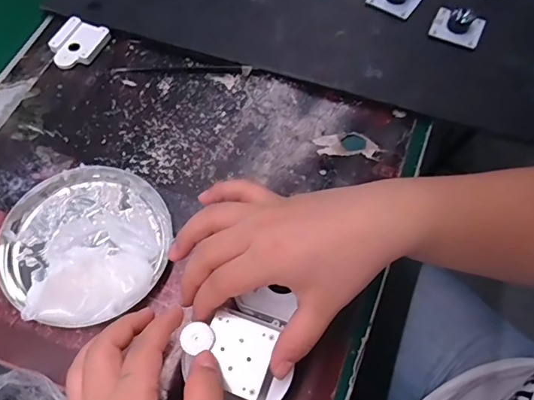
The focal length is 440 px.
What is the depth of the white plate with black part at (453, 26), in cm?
40.9
